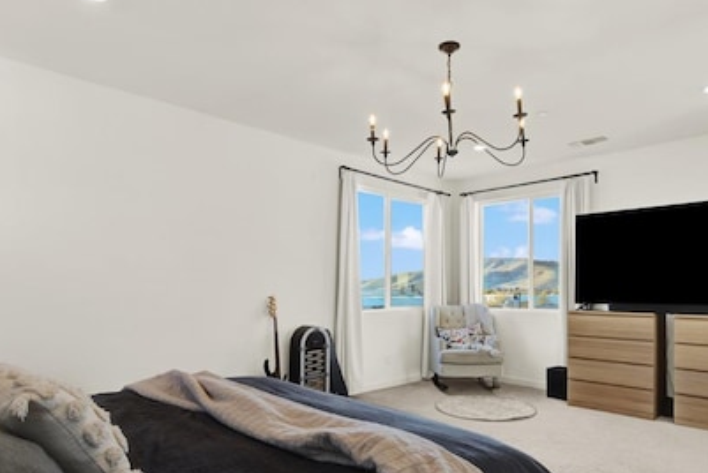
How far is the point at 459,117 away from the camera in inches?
169

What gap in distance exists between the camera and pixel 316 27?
2.95m

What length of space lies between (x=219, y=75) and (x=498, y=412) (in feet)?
11.8

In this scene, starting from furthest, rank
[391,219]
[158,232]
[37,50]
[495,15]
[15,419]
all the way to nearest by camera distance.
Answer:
[391,219], [158,232], [37,50], [495,15], [15,419]

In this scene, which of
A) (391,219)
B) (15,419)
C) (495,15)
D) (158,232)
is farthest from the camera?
(391,219)

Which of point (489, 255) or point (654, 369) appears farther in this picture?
point (489, 255)

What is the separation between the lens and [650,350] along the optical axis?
425 cm

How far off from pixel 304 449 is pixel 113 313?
279 cm

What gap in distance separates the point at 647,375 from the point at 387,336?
2668mm

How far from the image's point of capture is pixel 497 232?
6301mm

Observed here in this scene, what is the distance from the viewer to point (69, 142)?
3.68 m

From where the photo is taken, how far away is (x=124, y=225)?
3856 mm

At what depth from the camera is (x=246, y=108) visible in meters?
4.25

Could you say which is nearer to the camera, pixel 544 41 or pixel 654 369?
pixel 544 41

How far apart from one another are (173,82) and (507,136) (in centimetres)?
291

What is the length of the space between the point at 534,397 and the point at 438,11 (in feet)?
12.9

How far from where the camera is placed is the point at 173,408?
6.67 ft

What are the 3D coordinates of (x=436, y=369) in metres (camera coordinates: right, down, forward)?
(0.93, 1.49, 5.39)

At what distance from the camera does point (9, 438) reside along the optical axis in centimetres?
102

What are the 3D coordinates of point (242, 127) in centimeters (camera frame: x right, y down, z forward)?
(-98, -94, 466)

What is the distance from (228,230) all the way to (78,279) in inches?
49.2

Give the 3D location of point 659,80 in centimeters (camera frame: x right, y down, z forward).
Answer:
(211, -106, 350)

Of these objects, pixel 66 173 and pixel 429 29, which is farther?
pixel 66 173
